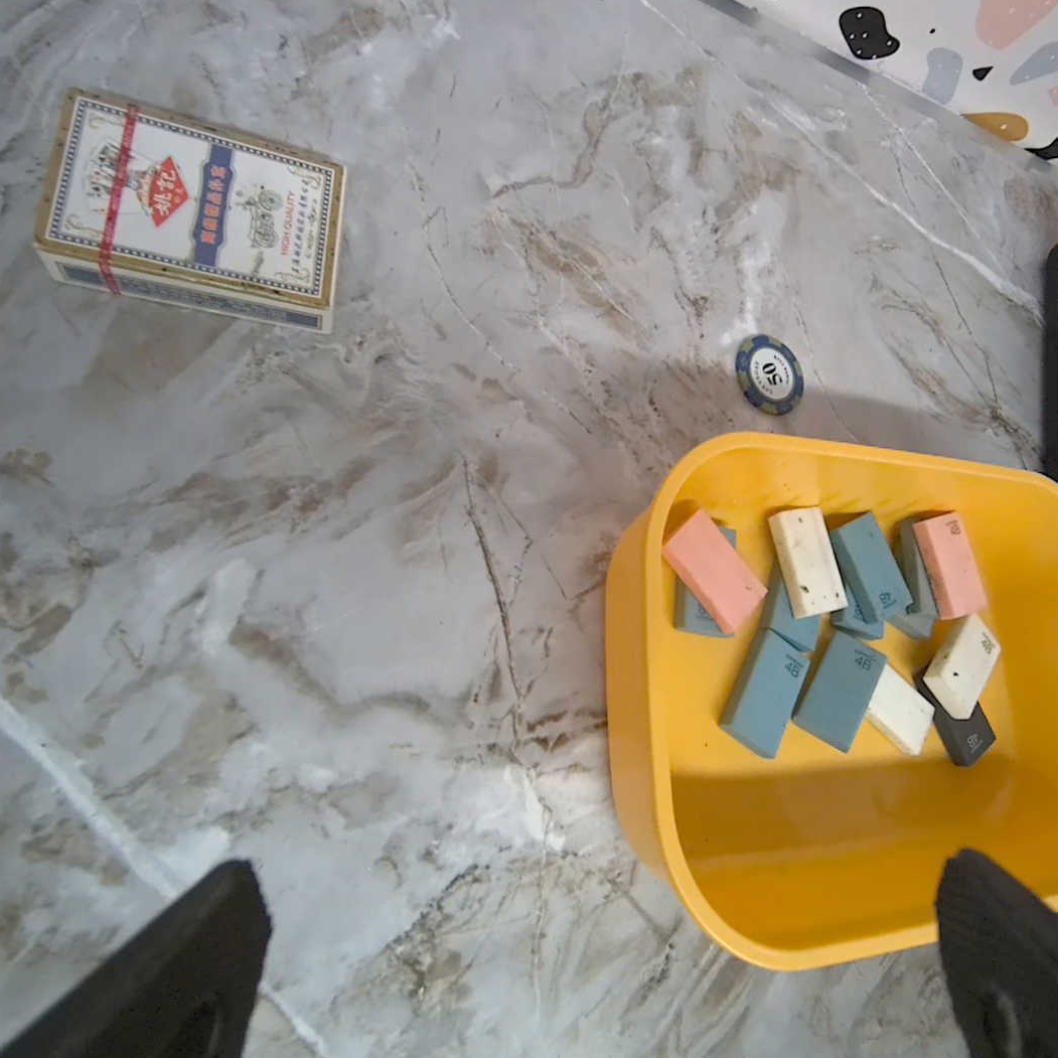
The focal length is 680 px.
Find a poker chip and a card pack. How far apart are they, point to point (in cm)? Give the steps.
Poker chip: at (767, 373), depth ~ 34.1 cm
Card pack: at (191, 212), depth ~ 23.3 cm
Difference across the image ~ 22.6 cm
Depth difference = 34.1 - 23.3 = 10.8 cm
Distance = sqrt(difference across the image**2 + depth difference**2) = sqrt(22.6**2 + 10.8**2) = 25.0 cm
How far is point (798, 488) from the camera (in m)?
0.289
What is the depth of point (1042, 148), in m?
0.533
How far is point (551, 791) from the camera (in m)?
0.254
